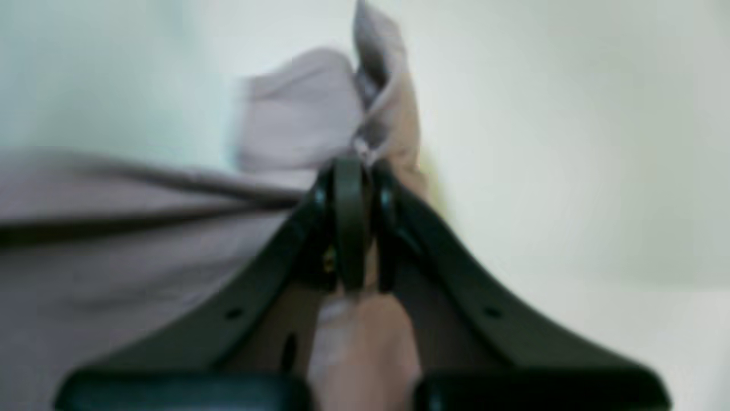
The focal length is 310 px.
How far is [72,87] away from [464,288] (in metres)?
0.23

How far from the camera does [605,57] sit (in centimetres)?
18.3

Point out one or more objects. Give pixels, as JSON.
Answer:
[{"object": "t-shirt", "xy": [143, 268]}]

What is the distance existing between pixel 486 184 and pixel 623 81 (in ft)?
0.34

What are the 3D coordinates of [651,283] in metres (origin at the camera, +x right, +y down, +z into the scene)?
(0.159, 0.044, 0.173)

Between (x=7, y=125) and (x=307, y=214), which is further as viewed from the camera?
(x=7, y=125)

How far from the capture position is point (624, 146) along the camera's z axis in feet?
0.59

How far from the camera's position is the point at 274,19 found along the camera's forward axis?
181 mm

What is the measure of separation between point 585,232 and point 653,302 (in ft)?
0.17

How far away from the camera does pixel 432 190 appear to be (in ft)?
0.57

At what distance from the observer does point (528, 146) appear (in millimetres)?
178

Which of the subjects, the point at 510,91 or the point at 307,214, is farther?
the point at 510,91

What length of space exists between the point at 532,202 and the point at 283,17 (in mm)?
178

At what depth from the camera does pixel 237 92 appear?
0.18 meters

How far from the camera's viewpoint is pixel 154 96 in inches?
6.93

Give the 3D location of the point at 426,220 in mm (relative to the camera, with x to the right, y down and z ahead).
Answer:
(17, 4, 87)

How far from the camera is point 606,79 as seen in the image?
0.597ft
